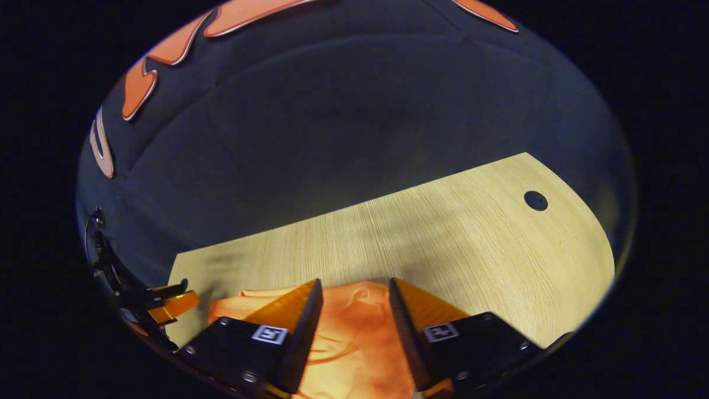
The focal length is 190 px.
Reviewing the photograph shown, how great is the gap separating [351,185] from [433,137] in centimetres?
15.9

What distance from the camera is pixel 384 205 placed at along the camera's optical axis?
1.101 ft

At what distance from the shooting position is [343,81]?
0.17m

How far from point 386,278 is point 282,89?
0.962 ft

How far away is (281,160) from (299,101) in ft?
0.32

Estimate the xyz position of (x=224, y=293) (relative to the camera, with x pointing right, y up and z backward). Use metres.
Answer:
(-0.249, -0.204, -0.255)

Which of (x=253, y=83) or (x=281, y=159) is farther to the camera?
(x=281, y=159)

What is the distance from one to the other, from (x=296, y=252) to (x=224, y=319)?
244 millimetres

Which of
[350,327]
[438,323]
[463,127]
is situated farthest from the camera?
[463,127]

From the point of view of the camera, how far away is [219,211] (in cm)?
29.7

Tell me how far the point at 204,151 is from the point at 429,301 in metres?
0.32

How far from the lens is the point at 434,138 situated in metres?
0.26

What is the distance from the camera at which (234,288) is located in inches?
10.32

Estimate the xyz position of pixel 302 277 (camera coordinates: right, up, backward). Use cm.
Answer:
(-8.1, -13.7, -26.1)

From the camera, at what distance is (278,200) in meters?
0.31

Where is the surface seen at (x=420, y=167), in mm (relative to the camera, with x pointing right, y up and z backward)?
(113, 62, -303)

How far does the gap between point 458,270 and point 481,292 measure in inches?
1.95

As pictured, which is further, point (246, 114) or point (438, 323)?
point (246, 114)

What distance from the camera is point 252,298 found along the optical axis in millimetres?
231

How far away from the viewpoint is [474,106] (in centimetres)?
21.0

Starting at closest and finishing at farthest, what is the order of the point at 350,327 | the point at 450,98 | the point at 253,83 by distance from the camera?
the point at 253,83 → the point at 350,327 → the point at 450,98

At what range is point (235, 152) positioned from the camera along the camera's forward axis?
0.710ft

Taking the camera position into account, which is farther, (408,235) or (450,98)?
(408,235)
